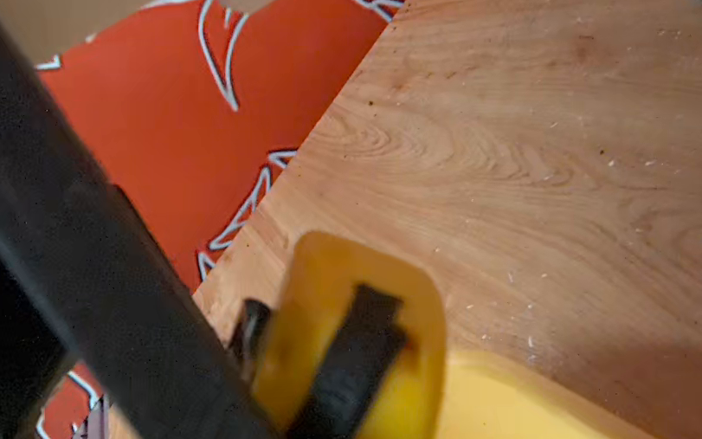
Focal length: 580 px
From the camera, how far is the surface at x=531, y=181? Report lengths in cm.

34.1 centimetres.

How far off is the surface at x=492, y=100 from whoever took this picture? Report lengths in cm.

41.4 centimetres.

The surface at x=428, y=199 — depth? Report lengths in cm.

40.1 centimetres.

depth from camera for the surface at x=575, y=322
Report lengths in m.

0.270 metres.

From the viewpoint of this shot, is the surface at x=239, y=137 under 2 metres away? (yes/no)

Yes.

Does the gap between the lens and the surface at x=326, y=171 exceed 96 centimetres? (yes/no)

No.

